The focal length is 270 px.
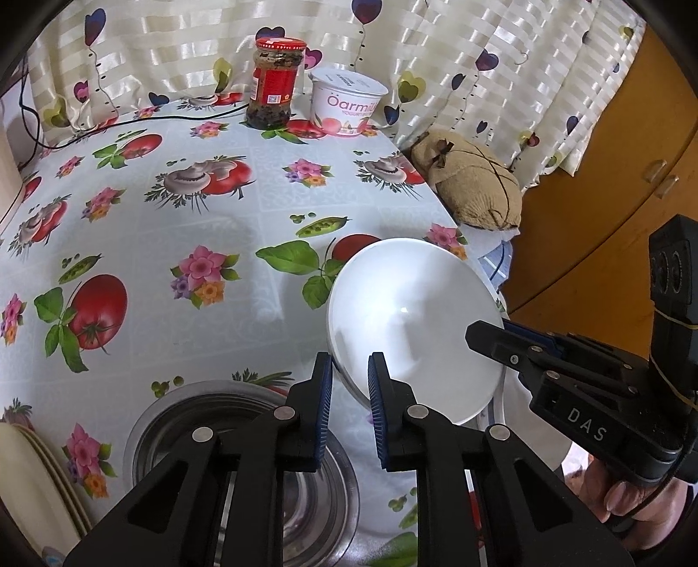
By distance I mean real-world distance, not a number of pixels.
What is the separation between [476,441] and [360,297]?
0.100 m

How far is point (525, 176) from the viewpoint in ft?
2.047

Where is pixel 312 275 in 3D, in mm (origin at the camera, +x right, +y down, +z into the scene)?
(-28, -14, 217)

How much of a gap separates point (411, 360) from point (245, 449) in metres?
0.130

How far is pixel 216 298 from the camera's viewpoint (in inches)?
7.27

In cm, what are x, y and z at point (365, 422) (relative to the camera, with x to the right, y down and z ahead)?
(1.3, 8.9, 17.1)

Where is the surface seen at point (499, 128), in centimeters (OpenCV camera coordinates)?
(45.0, -48.6, 58.7)

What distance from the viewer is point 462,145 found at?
504 mm

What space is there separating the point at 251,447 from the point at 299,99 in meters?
0.520

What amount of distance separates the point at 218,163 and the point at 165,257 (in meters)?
0.139

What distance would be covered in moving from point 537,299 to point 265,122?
959mm

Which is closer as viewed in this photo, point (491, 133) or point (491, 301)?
point (491, 301)

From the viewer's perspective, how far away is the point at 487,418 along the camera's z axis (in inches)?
5.74

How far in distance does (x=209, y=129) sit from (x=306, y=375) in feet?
1.152

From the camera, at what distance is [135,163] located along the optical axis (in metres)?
0.228

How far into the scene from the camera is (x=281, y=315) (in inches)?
7.59

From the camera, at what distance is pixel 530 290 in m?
0.807

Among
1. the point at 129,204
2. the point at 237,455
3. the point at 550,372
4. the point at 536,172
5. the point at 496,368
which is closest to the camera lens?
the point at 237,455

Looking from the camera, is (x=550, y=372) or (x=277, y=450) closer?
(x=277, y=450)

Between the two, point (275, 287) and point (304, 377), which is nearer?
point (304, 377)

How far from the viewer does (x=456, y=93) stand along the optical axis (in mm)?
474

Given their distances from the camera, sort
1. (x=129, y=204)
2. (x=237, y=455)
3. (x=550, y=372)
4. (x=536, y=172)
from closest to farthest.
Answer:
(x=237, y=455) < (x=550, y=372) < (x=129, y=204) < (x=536, y=172)

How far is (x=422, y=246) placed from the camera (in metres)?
0.162
